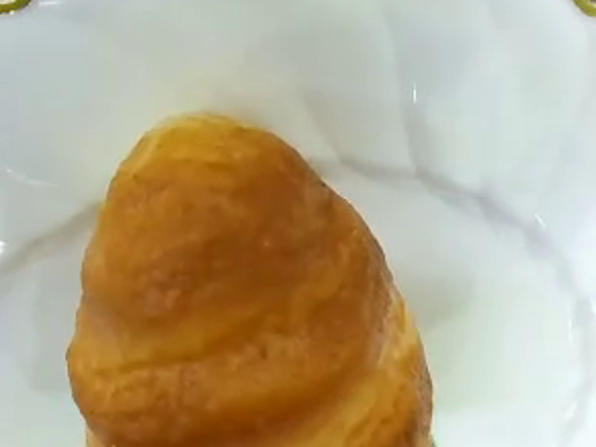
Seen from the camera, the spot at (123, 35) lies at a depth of 9 centimeters.
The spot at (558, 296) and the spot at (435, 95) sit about 5 centimeters from each other.
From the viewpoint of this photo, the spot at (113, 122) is 10 centimeters away.
